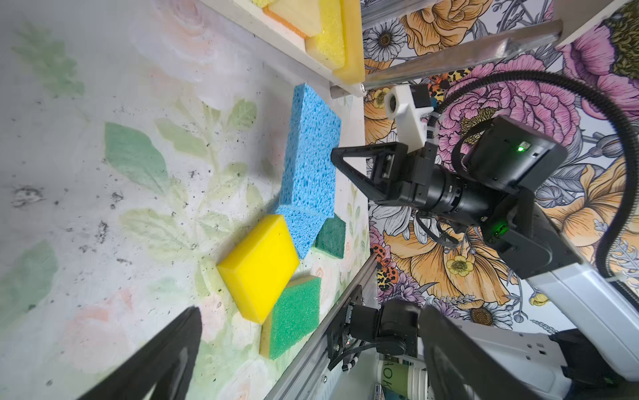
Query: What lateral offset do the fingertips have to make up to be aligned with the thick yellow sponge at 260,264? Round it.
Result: I need to move sideways to line up with the thick yellow sponge at 260,264, and the move is 2 in left.
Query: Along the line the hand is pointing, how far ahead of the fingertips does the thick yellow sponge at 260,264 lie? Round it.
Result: In the pointing direction, the distance still to close between the jaws and the thick yellow sponge at 260,264 is 4 in.
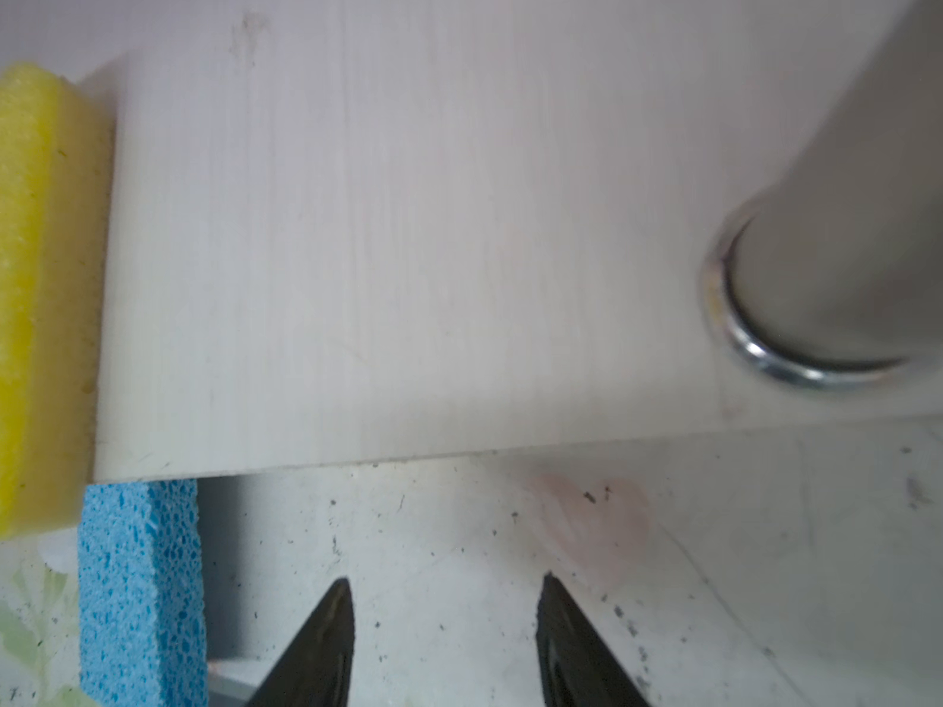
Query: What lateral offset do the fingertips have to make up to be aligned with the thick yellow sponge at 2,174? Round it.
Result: I need to move sideways to line up with the thick yellow sponge, and the move is 5 in left.
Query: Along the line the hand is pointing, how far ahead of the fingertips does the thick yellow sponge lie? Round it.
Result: In the pointing direction, the distance still to close between the jaws and the thick yellow sponge is 2 in.
